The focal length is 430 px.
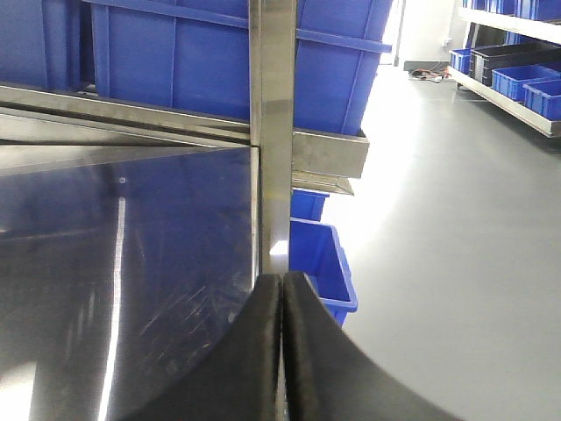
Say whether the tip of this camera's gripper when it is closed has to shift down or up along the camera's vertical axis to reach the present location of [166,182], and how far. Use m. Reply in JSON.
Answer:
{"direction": "up", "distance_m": 0.047}

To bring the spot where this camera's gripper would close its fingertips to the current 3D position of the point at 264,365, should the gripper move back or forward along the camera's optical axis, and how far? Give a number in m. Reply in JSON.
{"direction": "back", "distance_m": 0.047}

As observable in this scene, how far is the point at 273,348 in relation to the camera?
8.1cm

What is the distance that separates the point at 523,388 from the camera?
1.22m

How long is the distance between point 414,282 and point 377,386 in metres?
1.66

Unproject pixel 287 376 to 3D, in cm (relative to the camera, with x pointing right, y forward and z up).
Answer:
(0.2, 9.9, -4.1)

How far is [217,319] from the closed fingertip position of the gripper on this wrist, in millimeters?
226

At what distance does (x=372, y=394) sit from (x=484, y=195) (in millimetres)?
2445

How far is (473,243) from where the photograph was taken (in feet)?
6.15

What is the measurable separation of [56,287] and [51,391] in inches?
4.33

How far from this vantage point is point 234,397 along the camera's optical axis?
0.206 feet

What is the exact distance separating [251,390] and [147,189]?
498 mm

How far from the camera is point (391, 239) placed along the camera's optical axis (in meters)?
1.90

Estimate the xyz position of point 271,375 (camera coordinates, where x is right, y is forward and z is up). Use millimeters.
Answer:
(-2, 71, -29)

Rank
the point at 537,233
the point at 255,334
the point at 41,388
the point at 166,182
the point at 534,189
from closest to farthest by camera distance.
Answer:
the point at 255,334 < the point at 41,388 < the point at 166,182 < the point at 537,233 < the point at 534,189

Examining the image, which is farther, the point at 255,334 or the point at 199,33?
the point at 199,33

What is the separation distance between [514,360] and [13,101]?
143.0 cm

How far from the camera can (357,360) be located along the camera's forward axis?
0.250 ft

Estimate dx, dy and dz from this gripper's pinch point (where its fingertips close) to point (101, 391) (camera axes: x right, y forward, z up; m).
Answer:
(-0.111, 0.151, -0.091)

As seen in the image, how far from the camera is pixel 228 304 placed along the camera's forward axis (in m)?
0.35

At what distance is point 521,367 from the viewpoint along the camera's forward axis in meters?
1.29

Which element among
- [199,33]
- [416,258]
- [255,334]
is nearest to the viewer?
[255,334]

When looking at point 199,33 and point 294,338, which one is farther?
point 199,33

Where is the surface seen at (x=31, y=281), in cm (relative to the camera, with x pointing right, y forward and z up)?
(-20.8, 36.5, -7.1)

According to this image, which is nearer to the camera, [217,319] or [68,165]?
[217,319]

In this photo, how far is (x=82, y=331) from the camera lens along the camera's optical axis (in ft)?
1.04

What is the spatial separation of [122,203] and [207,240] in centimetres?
13.2
